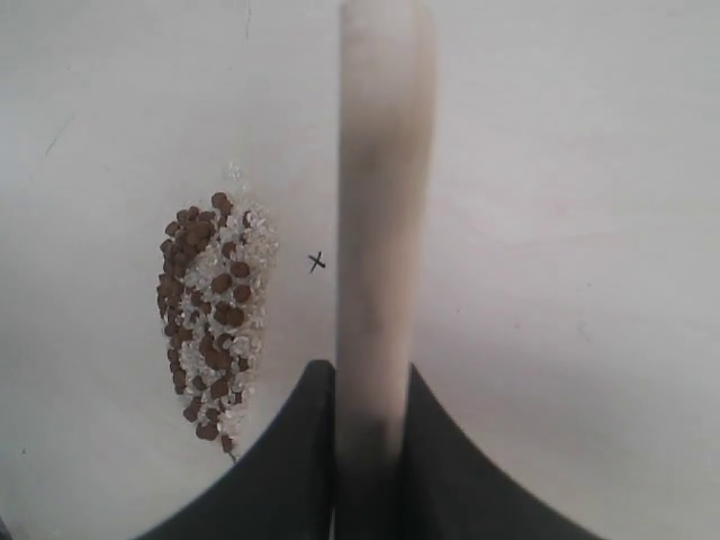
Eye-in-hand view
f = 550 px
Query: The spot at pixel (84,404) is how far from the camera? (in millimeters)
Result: Looks like 381 mm.
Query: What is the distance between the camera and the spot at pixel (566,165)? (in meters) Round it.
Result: That's 0.15 m.
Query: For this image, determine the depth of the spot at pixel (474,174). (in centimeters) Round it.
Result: About 17 cm from the camera.
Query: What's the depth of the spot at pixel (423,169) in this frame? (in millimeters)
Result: Depth: 184 mm.
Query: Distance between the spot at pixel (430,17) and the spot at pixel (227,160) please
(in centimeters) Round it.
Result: Just about 12 cm.
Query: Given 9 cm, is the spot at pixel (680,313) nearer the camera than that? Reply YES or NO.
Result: NO
